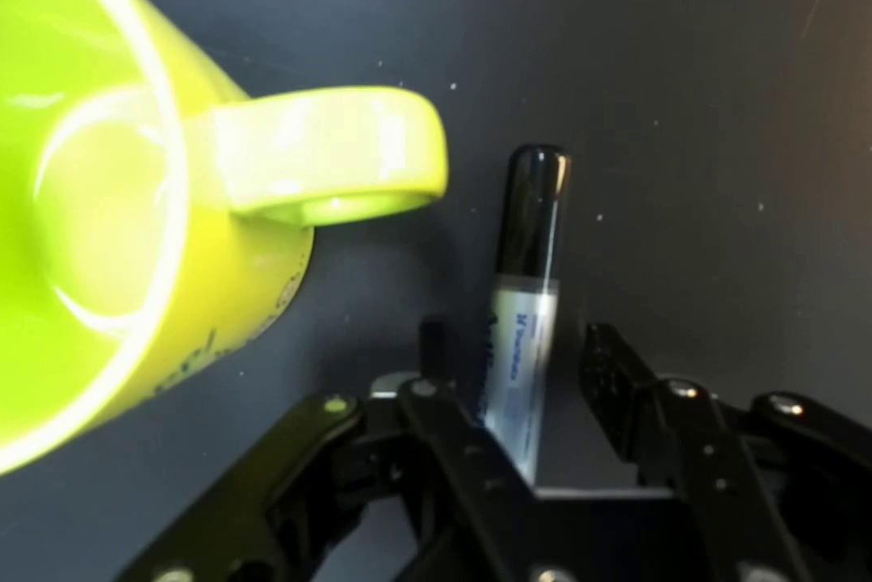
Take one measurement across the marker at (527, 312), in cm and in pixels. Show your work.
Actual size ≈ 1.7 cm
Opposite edges: (492, 308), (554, 316)
Apparent size = √((554 − 492)² + (316 − 308)²) = 63 px
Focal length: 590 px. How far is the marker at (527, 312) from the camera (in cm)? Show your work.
Depth = focal length × actual size ÷ apparent size = 590 × 1.7 ÷ 63 = 15.9 cm
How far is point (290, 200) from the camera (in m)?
0.09
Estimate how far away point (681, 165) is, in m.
0.17
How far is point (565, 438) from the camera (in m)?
0.18
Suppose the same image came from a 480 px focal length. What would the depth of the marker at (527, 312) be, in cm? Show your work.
Depth = focal length × actual size ÷ apparent size = 480 × 1.7 ÷ 63 = 13.0 cm
